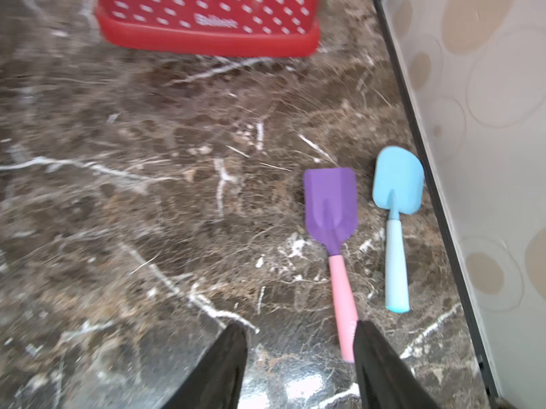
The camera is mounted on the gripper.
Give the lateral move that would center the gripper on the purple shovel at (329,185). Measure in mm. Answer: Right by 34 millimeters.
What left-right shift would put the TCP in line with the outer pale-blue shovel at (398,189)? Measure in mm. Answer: Right by 129 millimeters.
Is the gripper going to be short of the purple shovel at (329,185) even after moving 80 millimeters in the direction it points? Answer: Yes.
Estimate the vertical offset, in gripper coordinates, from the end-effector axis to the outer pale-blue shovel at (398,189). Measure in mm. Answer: Down by 34 millimeters.
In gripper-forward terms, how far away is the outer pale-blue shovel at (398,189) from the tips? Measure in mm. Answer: 223 millimeters.
